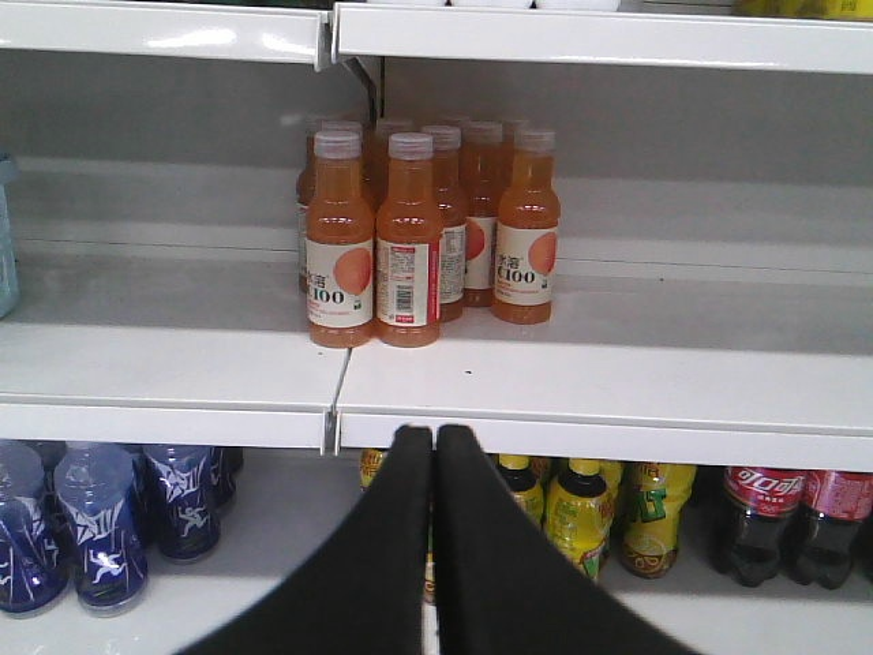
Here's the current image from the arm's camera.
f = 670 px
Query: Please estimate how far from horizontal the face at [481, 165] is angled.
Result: 82°
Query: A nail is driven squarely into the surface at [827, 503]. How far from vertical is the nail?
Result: 89°
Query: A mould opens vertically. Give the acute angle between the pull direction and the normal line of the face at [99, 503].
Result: 86°
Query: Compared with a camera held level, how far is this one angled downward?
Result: 26°
